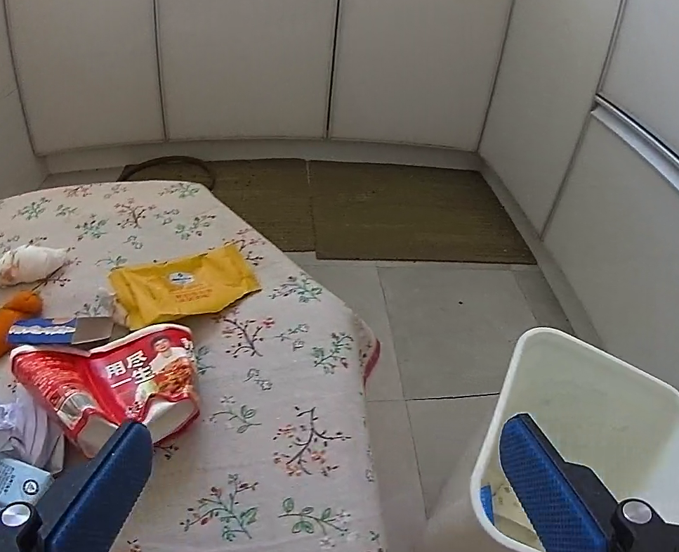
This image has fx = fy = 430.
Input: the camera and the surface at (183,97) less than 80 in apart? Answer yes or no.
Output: yes
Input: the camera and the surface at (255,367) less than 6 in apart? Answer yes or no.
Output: no
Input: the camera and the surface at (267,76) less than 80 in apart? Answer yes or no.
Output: yes
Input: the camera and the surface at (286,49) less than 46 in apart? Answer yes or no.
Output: yes
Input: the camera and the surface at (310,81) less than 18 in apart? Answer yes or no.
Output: no
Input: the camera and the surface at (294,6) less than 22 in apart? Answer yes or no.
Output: no
